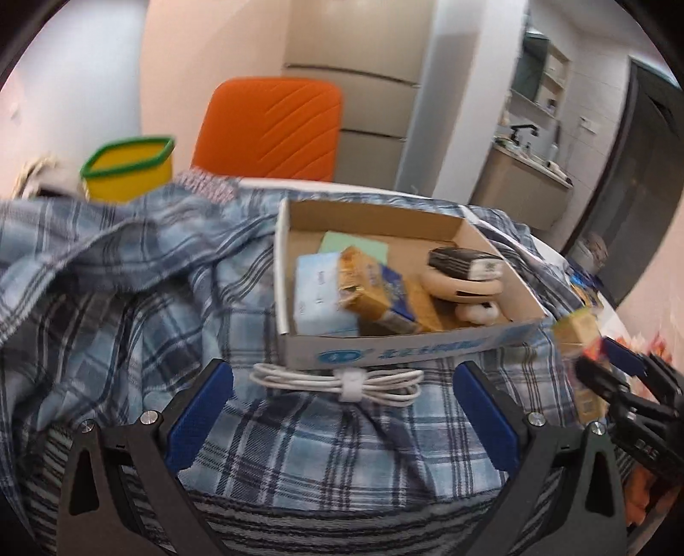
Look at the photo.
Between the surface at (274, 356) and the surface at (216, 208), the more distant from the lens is the surface at (216, 208).
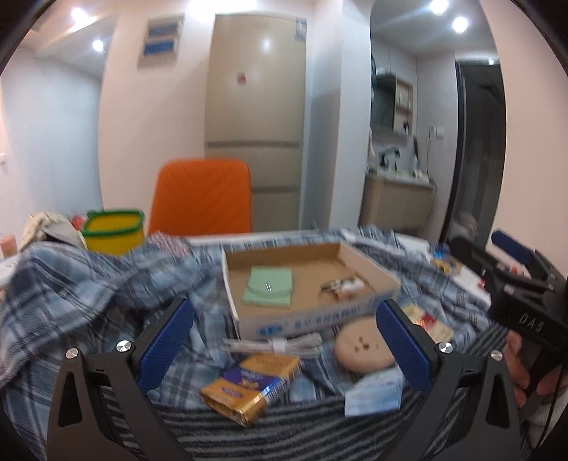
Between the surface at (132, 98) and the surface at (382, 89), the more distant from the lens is the surface at (382, 89).
